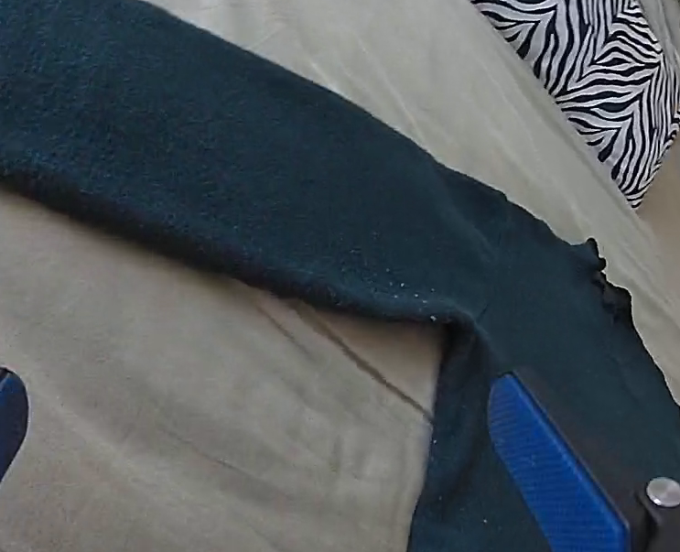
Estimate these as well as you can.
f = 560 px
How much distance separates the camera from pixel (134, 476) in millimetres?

162 mm, roughly.

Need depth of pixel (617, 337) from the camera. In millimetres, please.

The camera is 547 mm from pixel (617, 337).

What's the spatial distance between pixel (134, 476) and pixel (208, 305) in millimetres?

Straight line: 72 mm.

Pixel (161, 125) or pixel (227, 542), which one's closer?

It looks like pixel (227, 542) is nearer.

